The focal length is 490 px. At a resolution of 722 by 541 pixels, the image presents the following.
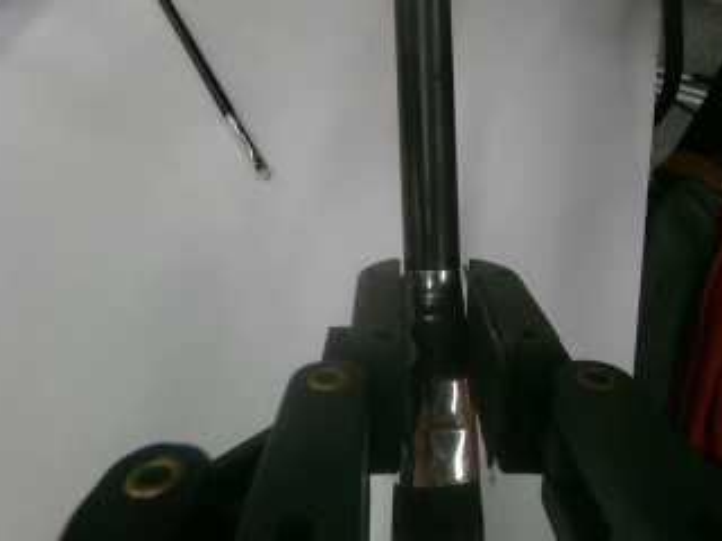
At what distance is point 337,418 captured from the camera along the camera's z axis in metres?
0.062

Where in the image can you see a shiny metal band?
(441, 433)

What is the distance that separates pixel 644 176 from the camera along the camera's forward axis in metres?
0.234

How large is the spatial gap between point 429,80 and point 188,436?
15.4cm

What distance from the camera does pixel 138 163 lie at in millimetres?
222

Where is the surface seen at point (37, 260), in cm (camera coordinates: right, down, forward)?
(-12.9, -0.4, 20.2)

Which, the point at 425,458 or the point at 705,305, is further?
the point at 705,305

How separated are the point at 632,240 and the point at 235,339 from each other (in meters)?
0.181

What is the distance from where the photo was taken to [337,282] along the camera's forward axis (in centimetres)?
20.6

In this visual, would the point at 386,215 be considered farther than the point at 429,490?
Yes

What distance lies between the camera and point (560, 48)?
26.7 cm

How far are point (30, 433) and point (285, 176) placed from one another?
13.7 cm

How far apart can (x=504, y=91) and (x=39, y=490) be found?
0.263m

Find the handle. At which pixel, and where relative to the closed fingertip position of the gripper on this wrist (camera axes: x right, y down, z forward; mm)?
(429, 145), offset (-4, -29, -31)

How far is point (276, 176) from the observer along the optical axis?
0.735 feet

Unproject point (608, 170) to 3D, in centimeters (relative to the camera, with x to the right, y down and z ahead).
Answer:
(12.2, -5.0, 23.5)

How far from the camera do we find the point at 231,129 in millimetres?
232

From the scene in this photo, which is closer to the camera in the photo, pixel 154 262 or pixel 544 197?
pixel 154 262

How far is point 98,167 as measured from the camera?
8.63 inches
